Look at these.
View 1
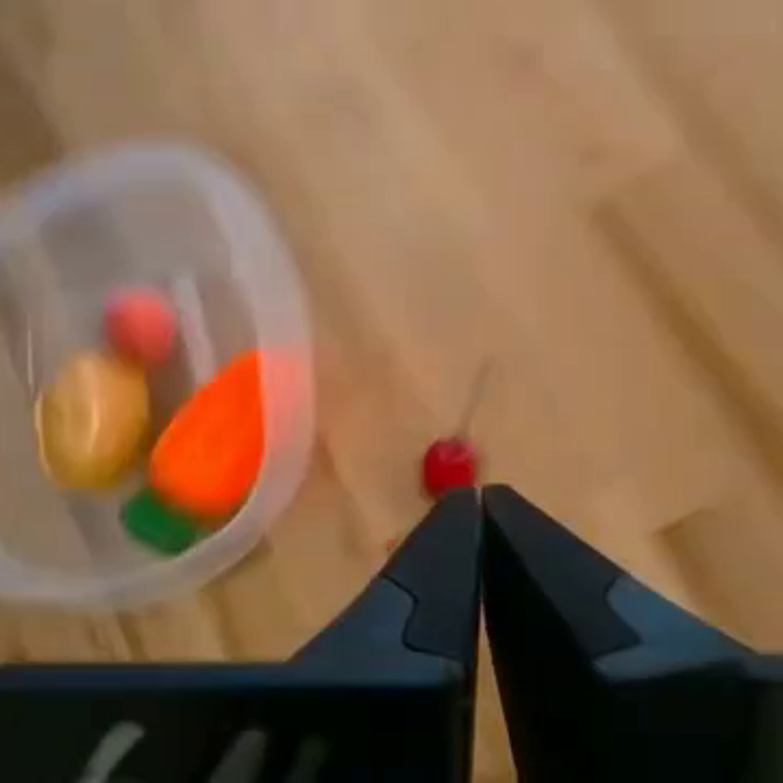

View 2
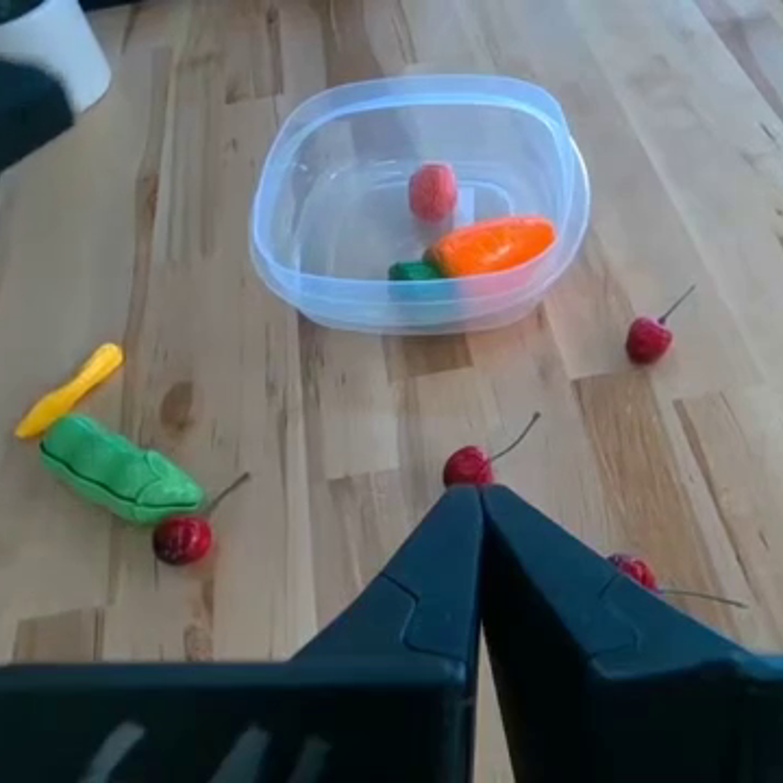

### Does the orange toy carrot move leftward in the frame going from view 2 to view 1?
Yes.

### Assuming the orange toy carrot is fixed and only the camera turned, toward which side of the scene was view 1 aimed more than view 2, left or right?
Right.

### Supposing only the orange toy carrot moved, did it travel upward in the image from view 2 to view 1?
No.

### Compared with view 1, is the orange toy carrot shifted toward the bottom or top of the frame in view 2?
Top.

